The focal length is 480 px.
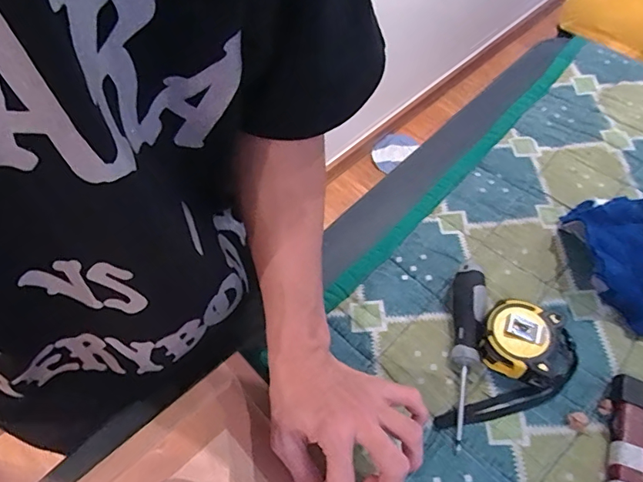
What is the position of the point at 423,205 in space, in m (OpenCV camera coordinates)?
(0.117, -0.040, 0.550)

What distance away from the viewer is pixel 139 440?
40.1 centimetres

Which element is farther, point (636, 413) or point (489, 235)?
point (489, 235)

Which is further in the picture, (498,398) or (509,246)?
(509,246)

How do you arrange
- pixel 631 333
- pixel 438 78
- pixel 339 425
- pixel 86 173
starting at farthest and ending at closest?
pixel 438 78 > pixel 631 333 > pixel 339 425 > pixel 86 173

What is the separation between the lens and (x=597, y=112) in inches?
24.17

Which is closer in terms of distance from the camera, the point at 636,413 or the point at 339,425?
the point at 339,425

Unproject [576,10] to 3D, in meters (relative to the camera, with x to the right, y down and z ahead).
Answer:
(0.729, -0.660, 1.388)

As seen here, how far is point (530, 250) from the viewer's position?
0.510 metres

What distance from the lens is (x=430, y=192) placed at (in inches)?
22.09

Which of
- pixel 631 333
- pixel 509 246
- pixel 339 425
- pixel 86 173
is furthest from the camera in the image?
pixel 509 246

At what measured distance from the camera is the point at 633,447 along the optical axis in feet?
1.264

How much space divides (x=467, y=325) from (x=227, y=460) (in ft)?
0.790

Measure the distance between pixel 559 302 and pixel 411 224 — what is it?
0.166m

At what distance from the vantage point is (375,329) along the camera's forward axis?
463mm

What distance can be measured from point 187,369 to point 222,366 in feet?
0.168

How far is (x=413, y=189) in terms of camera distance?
0.574 metres

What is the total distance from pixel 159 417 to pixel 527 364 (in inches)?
12.58

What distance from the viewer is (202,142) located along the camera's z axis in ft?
0.971

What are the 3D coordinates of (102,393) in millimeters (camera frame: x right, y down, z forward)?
(-206, 143, 449)

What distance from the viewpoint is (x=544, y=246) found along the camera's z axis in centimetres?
51.6

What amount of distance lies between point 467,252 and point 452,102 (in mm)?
1432

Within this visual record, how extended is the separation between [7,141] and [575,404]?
18.15 inches
